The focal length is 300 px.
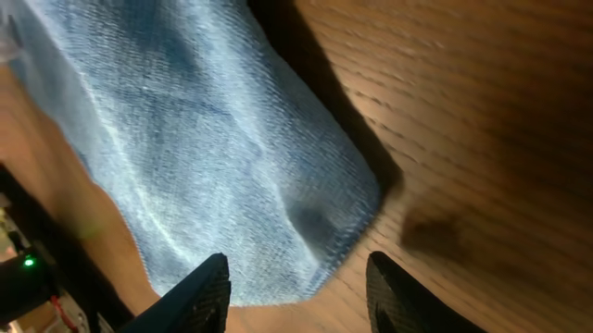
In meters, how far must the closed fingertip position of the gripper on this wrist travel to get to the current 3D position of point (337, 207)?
0.026

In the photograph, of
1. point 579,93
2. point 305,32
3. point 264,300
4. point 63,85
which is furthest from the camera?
point 63,85

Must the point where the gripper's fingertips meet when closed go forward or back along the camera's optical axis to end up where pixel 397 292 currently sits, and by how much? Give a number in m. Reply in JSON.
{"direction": "back", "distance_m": 0.027}

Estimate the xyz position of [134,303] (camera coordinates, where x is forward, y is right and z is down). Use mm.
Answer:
(290, -155, 135)

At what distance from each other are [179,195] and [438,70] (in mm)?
125

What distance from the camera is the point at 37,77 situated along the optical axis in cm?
23.2

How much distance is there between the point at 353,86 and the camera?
3.64 inches

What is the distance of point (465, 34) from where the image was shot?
72 millimetres

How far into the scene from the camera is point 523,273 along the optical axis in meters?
0.082

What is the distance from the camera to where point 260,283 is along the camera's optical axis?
0.139 meters

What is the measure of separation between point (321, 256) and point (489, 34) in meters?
0.082

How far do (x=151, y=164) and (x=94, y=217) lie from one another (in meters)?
0.182

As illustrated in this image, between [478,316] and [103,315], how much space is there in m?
0.357

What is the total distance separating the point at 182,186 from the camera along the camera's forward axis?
0.476ft

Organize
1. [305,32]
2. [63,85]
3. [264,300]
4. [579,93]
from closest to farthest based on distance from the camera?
1. [579,93]
2. [305,32]
3. [264,300]
4. [63,85]

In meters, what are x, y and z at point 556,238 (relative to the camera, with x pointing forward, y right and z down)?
(0.075, 0.066, 0.018)

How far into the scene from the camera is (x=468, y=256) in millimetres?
89

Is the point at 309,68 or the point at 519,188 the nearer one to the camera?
the point at 519,188

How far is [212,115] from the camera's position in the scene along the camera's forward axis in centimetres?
12.2

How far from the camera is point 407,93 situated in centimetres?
8.4

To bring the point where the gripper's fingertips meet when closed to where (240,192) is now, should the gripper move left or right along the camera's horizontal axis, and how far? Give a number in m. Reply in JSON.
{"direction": "left", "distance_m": 0.023}

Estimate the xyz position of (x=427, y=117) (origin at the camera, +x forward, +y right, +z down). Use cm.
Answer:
(8.3, 3.7, -1.3)

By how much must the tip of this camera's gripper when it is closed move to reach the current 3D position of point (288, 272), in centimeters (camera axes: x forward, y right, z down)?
(3.3, -0.2, 1.1)

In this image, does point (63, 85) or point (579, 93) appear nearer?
point (579, 93)

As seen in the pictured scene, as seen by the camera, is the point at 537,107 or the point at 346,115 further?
the point at 346,115

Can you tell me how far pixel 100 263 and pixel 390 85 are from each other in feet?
1.128

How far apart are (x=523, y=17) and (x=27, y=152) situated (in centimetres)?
43.5
